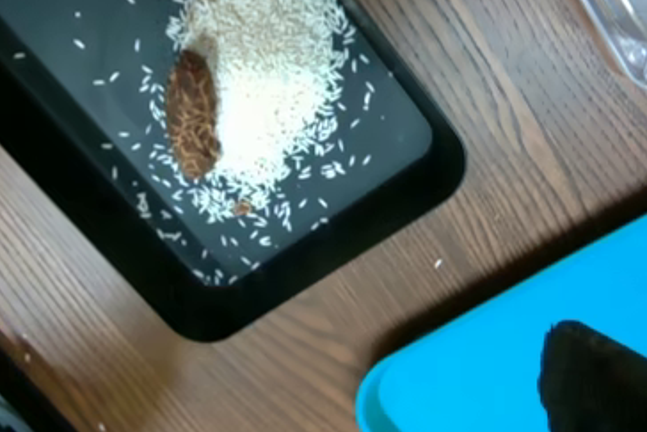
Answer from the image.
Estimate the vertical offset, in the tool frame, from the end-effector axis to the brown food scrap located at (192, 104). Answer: 0.040 meters down
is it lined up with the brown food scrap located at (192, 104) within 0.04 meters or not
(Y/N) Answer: N
